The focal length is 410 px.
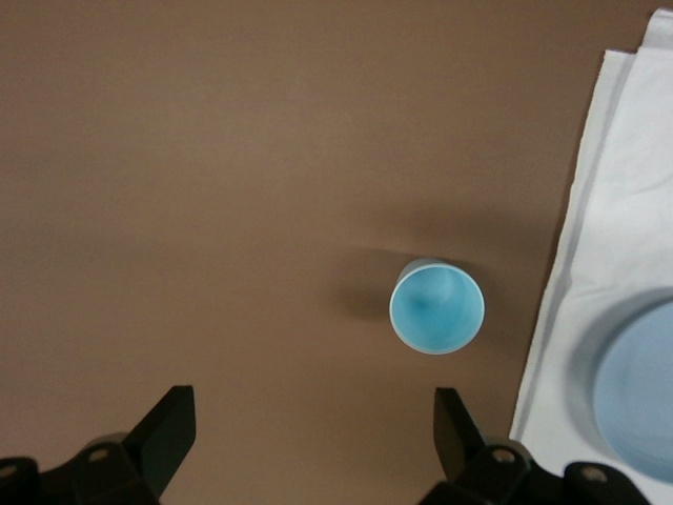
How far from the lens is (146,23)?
0.390 metres

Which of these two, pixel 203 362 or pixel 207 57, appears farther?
pixel 203 362

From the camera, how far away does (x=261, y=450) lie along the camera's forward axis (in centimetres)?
45.9

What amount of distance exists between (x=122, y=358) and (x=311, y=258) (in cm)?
24.6

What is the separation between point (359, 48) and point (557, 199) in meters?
0.236

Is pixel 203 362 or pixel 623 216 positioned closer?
pixel 623 216

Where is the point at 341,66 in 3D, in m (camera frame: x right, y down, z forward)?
(0.001, -0.179, 0.382)

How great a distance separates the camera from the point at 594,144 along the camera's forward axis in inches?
14.74

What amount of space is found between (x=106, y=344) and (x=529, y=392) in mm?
462

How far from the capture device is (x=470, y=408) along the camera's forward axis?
431 mm

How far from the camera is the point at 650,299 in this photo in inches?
15.48

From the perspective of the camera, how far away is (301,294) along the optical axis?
42.5 centimetres

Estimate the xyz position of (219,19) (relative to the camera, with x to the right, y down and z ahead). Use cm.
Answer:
(-11.4, -22.6, 38.4)

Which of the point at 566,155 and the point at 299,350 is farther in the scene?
the point at 299,350

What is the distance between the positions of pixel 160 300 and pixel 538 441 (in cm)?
43.2

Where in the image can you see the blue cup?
(437, 307)

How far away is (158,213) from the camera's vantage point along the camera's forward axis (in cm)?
42.2

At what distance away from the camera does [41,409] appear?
474 millimetres
